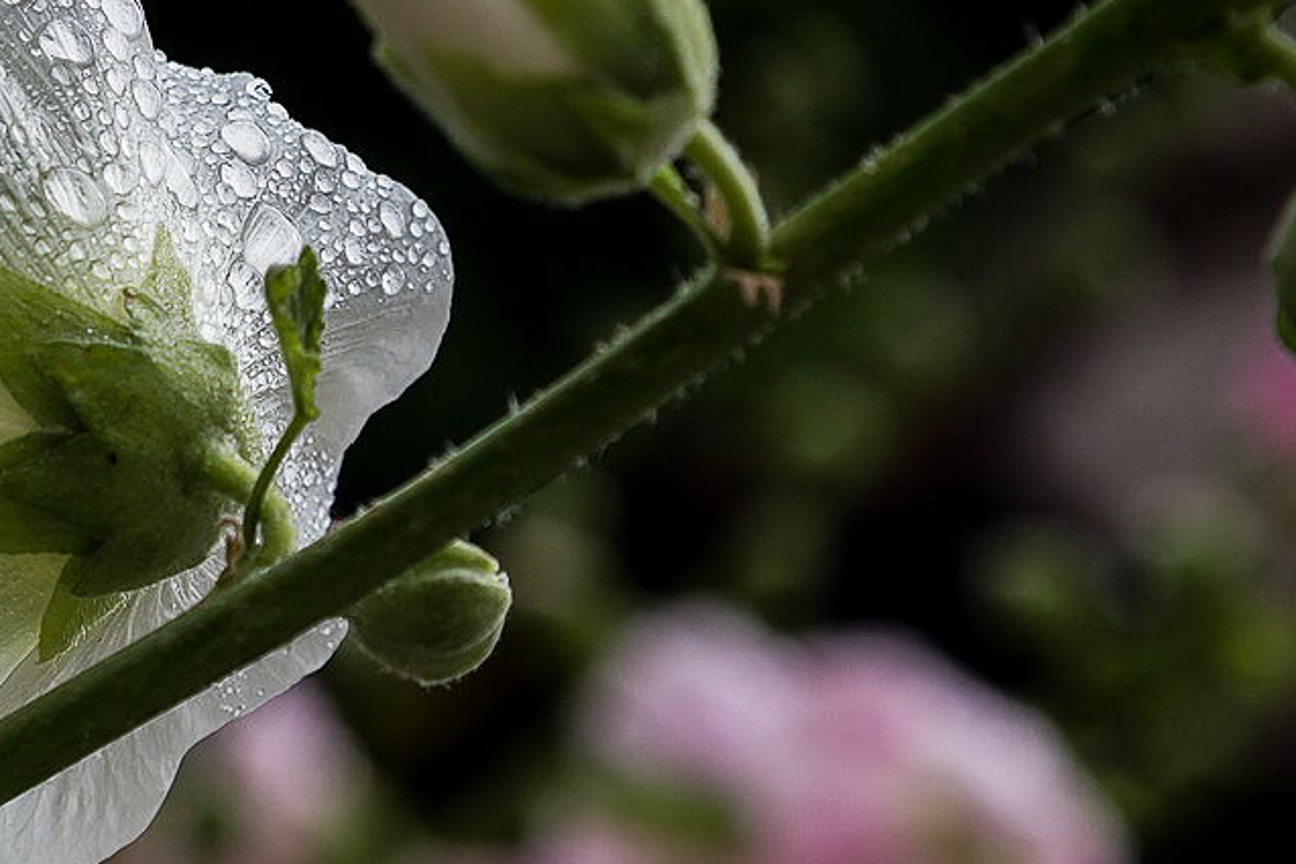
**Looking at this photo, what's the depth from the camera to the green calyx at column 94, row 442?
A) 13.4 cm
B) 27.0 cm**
B) 27.0 cm

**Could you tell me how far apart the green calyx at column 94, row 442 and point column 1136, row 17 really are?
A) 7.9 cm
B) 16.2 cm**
A) 7.9 cm

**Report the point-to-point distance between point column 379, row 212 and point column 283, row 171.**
0.8 cm

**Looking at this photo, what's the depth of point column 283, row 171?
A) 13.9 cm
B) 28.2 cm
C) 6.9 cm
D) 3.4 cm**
B) 28.2 cm

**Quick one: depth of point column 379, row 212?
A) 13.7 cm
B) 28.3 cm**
B) 28.3 cm

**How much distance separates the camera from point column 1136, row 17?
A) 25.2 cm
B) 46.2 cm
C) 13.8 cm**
A) 25.2 cm

